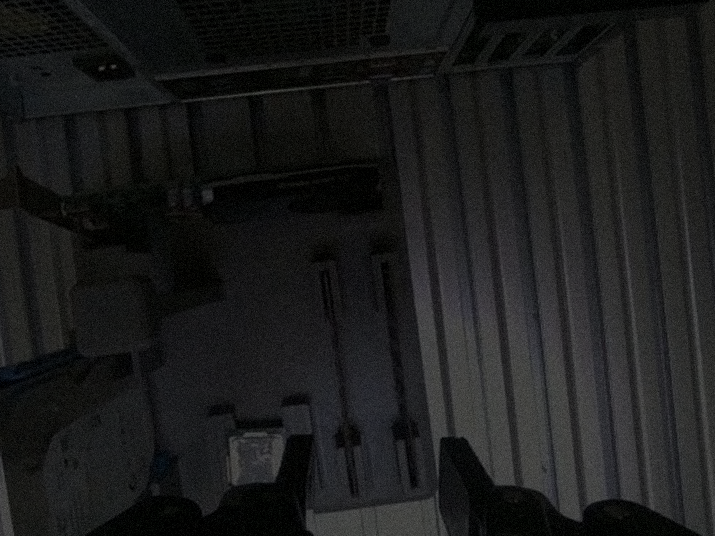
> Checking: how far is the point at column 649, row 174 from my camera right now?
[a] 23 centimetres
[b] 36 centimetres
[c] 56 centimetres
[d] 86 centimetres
[b]
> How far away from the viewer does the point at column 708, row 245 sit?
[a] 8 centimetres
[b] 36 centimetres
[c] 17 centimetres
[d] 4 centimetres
[b]
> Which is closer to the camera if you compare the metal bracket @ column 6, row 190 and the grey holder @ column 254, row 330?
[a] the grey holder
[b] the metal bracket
[b]
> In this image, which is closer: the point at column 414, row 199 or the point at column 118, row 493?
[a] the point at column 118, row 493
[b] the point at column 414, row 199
[a]
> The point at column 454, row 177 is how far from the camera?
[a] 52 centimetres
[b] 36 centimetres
[b]
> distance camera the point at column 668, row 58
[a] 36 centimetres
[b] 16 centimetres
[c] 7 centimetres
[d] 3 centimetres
[a]
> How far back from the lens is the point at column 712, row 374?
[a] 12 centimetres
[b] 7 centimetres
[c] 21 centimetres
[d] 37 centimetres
[d]
